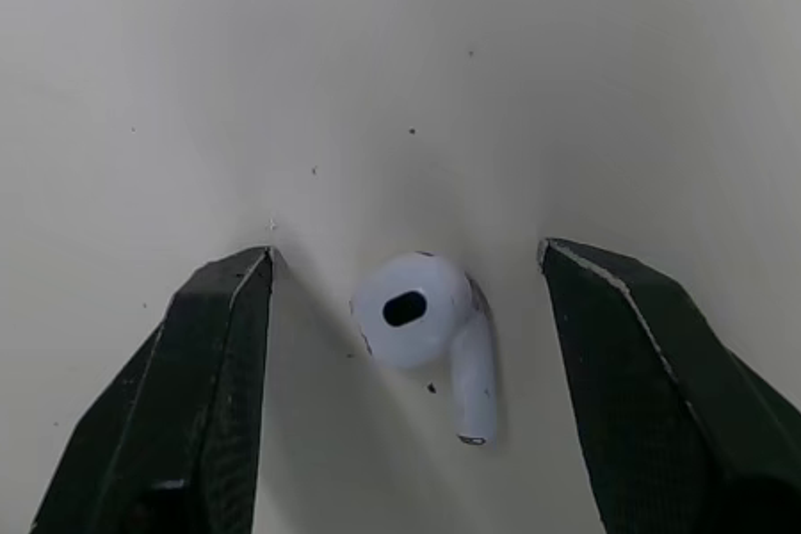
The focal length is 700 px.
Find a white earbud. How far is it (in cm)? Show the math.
Pixel: (415, 308)
Edges: (376, 272), (495, 391)
Apparent size = sqrt((495 - 376)^2 + (391 - 272)^2) = 168 px
True size: about 2.5 cm
Distance from the camera = focal length * true size / apparent size = 700 * 2.5 / 168 = 10.4 cm
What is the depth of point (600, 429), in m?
0.08
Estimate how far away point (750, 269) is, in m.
0.10
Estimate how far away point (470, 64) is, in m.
0.10
